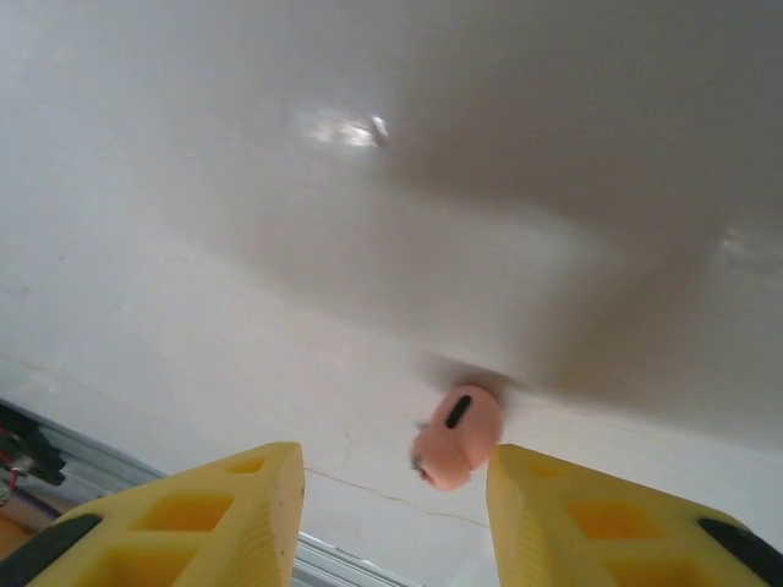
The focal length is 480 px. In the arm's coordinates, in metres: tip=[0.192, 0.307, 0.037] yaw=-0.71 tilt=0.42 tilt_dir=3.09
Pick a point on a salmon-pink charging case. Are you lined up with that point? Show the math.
Salmon-pink charging case: at (463, 431)
Going straight down, the gripper lands at: (412, 423)
Gap right in the image ≈ 0.011 m
Gap up in the image ≈ 0.001 m
Image right, in the arm's axes = (cos(yaw), sin(yaw)) = (cos(-0.71), sin(-0.71)) = (0.758, -0.652)
Image up, in the arm's axes = (-sin(yaw), cos(yaw)) = (0.652, 0.758)
Move = gap right × image right + gap up × image up = 0.011 × (0.758, -0.652) + 0.001 × (0.652, 0.758) = (0.009, -0.006) m
New position = tip + move = (0.192, 0.307) + (0.009, -0.006) = (0.201, 0.301) m
Distance to move = √(0.009² + (-0.006)²) = 0.011 m
Lined up (within 0.02 m)? 0.011 < 0.02, so yes
